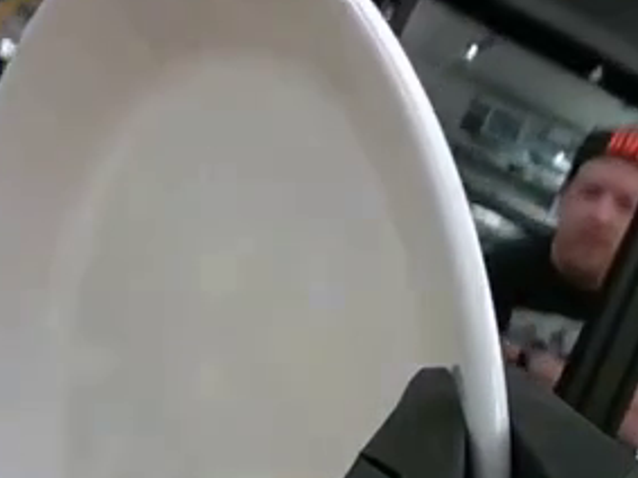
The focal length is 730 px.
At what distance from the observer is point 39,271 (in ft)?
0.639

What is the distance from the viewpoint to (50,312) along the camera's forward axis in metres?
0.195

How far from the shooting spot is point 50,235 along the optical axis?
19.4cm

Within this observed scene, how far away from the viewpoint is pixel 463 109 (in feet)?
11.433

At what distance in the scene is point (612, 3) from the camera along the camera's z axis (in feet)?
10.403

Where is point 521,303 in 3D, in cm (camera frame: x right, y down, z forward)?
(39.1, 12.4, 137.2)

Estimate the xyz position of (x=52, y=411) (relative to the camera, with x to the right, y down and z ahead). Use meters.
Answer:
(-0.067, 0.044, 0.191)

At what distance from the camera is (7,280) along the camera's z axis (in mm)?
193

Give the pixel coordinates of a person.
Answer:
(600, 262)

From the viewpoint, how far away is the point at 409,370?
4.71 inches

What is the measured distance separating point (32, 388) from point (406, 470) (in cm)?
14.9

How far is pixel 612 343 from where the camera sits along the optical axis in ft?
1.334
